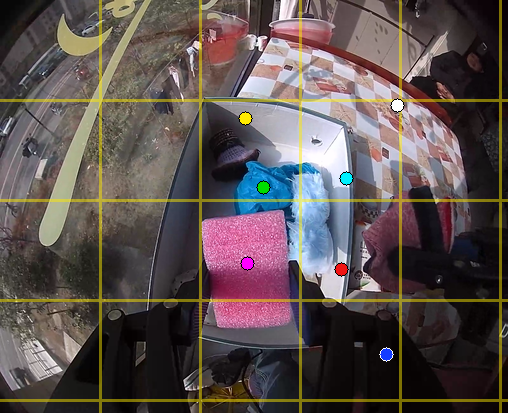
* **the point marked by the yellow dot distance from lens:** 268 millimetres
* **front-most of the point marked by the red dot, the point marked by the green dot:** the point marked by the red dot
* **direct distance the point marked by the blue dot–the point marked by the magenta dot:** 84 millimetres
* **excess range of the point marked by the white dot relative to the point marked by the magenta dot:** 269 millimetres
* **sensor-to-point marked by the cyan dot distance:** 218 millimetres
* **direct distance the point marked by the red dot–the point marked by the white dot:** 539 millimetres
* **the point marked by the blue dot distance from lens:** 42 millimetres
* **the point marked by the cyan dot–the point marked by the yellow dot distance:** 168 millimetres
